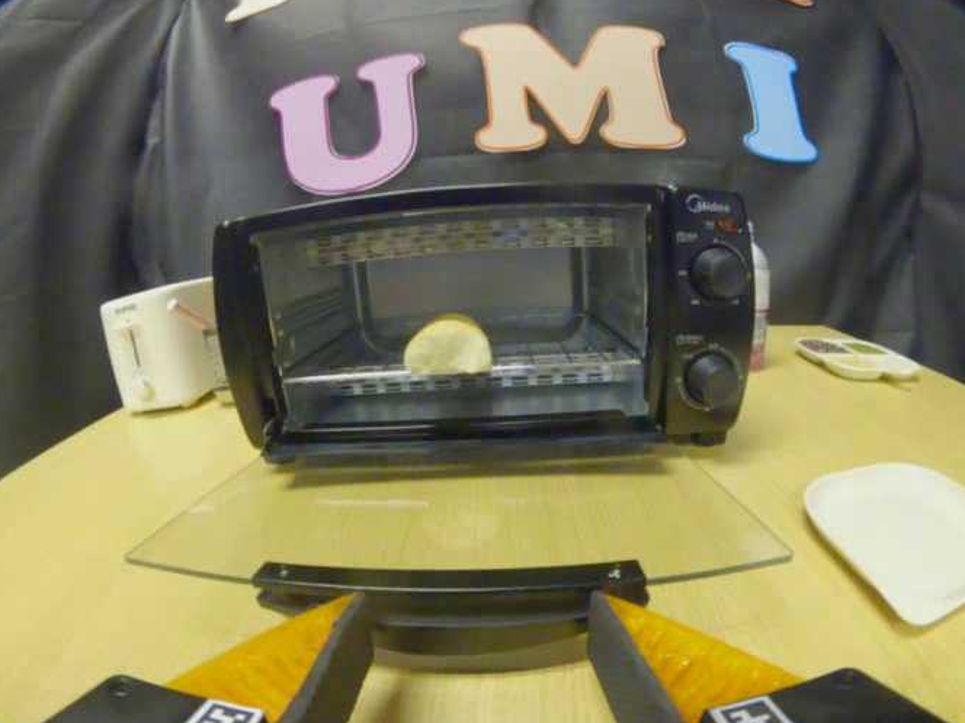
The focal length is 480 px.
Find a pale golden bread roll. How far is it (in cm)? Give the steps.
Position in the image: (452, 350)
Opposite edges: (407, 344), (489, 344)
Size in pixels = 489 - 407 = 82 px
Actual size ≈ 5.2 cm
Distance from the camera = focal length × actual size / size in pixels = 480 × 5.2 / 82 = 30.4 cm
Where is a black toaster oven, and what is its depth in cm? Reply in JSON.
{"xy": [606, 389], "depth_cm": 32.0}
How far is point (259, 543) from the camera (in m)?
0.251
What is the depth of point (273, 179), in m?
0.687
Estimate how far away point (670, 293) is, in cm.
26.6
